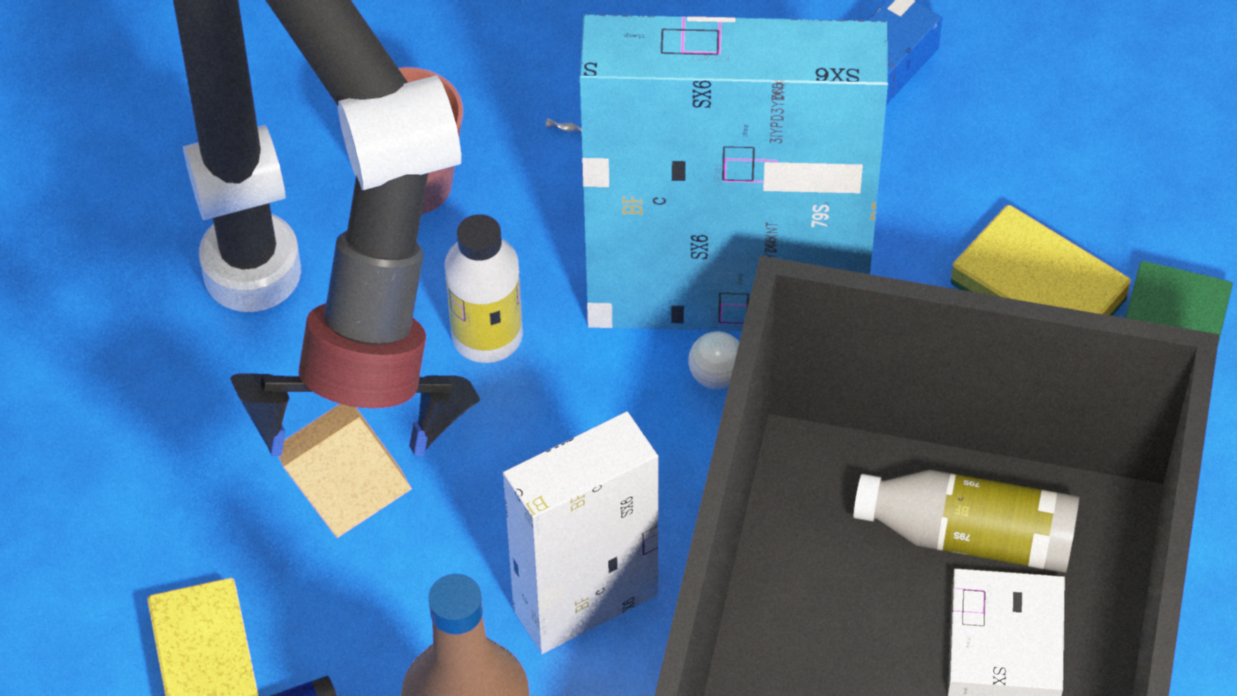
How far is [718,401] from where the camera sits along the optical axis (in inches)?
88.44

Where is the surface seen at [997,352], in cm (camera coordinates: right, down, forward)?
(24.9, 0.3, 211.6)

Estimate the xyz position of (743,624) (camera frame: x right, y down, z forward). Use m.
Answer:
(0.083, 0.184, 2.143)

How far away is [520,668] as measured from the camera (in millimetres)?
1913

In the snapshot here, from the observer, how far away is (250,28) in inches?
96.03

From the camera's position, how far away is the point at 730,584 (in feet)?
7.089

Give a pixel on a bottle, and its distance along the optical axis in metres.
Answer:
(483, 291), 2.196 metres

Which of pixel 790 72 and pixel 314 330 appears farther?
pixel 790 72

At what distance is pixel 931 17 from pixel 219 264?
21.96 inches

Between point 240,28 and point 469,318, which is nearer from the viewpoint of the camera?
point 240,28

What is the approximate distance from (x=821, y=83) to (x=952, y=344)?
0.203 m

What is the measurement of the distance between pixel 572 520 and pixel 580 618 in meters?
0.128

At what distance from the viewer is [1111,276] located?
2273mm

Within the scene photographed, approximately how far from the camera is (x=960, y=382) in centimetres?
215.4

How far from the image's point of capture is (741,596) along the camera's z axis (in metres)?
2.155

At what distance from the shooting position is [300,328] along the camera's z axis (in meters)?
2.285

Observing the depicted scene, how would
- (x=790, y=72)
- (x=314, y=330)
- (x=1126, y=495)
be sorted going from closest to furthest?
(x=314, y=330) → (x=790, y=72) → (x=1126, y=495)

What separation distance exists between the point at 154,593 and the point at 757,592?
1.328ft
